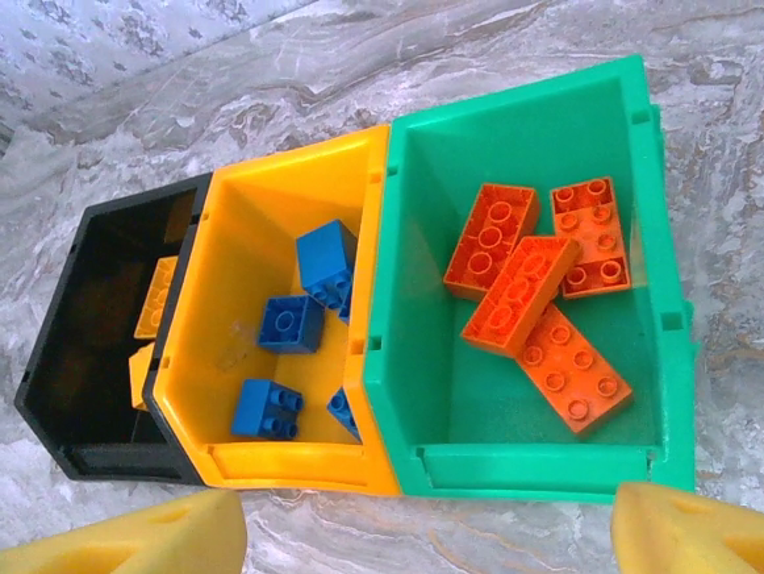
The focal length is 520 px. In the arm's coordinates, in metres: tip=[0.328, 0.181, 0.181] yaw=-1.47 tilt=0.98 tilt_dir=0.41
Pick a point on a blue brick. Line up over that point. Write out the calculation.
Blue brick: pixel (270, 407)
Spot straight below the gripper: (583, 547)
Offset right in the picture ≈ -0.152 m
Offset up in the picture ≈ 0.076 m
Picture right, in the arm's axes = (cos(yaw), sin(yaw)) = (cos(-1.47), sin(-1.47)) = (0.101, -0.995)
Picture up, in the arm's axes = (-sin(yaw), cos(yaw)) = (0.995, 0.101)
Move = offset right × picture right + offset up × picture up = -0.152 × (0.101, -0.995) + 0.076 × (0.995, 0.101) = (0.060, 0.159) m
New position = tip + move = (0.328, 0.181) + (0.060, 0.159) = (0.388, 0.340) m
Length of the move = √(0.060² + 0.159²) = 0.170 m
Lined up before the move (within 0.02 m)? 0.170 ≥ 0.02, so no
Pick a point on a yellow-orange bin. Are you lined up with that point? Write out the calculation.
Yellow-orange bin: pixel (267, 200)
Spot straight below the gripper: (583, 547)
Offset right in the picture ≈ -0.148 m
Offset up in the picture ≈ 0.199 m
Picture right, in the arm's axes = (cos(yaw), sin(yaw)) = (cos(-1.47), sin(-1.47)) = (0.101, -0.995)
Picture up, in the arm's axes = (-sin(yaw), cos(yaw)) = (0.995, 0.101)
Move = offset right × picture right + offset up × picture up = -0.148 × (0.101, -0.995) + 0.199 × (0.995, 0.101) = (0.183, 0.167) m
New position = tip + move = (0.328, 0.181) + (0.183, 0.167) = (0.511, 0.348) m
Length of the move = √(0.183² + 0.167²) = 0.248 m
Lined up (within 0.02 m)? 0.248 ≥ 0.02, so no
